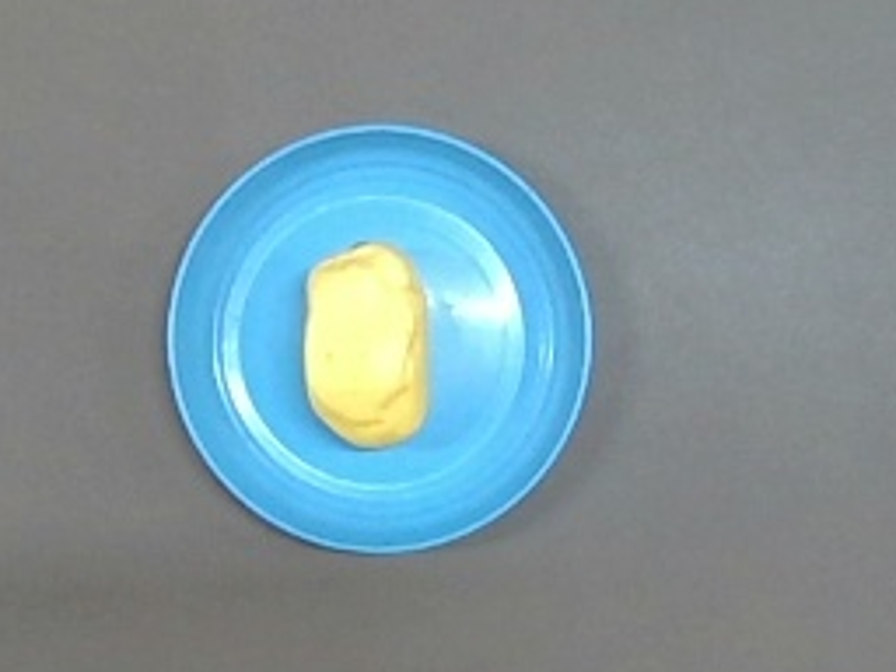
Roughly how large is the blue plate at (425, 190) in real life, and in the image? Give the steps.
Physical size ≈ 19.7 cm
Edge pixels: (379, 127), (379, 551)
Size in the image = 551 − 127 = 424 px
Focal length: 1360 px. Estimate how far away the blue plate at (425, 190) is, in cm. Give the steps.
Depth = focal length × physical size / size in the image = 1360 × 19.7 / 424 = 63.2 cm
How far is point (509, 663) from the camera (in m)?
0.666
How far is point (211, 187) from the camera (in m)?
0.647
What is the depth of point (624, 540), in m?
0.657
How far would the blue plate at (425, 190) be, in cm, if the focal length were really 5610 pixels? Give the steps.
Depth = focal length × physical size / size in the image = 5610 × 19.7 / 424 = 260.7 cm
